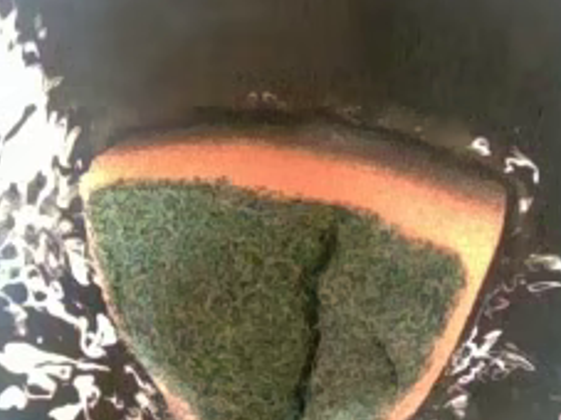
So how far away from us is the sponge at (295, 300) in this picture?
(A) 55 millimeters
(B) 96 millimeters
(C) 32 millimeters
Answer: (B) 96 millimeters
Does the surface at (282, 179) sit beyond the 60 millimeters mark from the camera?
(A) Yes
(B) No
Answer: (A) Yes
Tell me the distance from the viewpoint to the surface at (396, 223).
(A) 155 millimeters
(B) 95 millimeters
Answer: (B) 95 millimeters
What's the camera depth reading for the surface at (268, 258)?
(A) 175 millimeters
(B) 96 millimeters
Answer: (B) 96 millimeters
